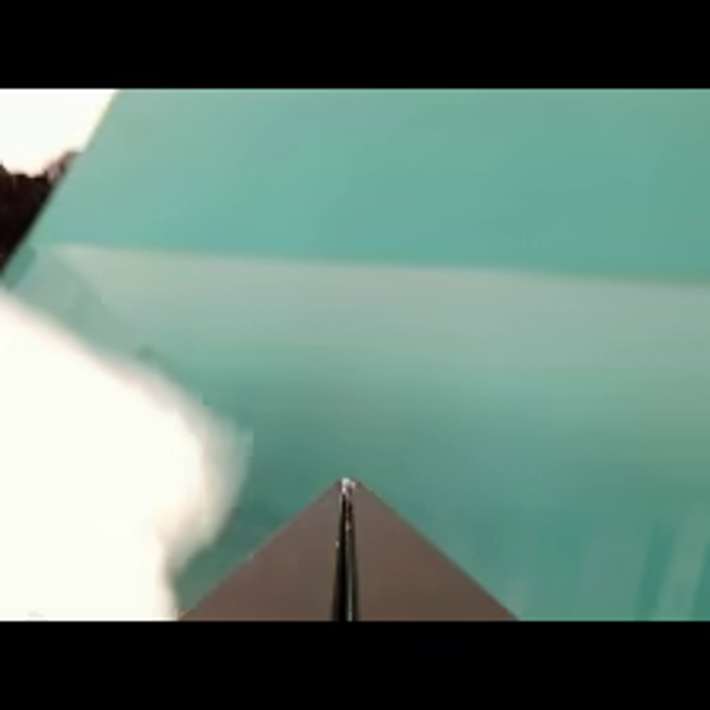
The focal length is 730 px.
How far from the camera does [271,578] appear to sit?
4.59 inches

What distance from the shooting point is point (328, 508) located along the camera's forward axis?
5.82 inches

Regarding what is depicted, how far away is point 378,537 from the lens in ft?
0.435

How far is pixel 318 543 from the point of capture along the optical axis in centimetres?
13.1

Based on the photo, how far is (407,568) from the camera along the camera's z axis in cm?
11.9
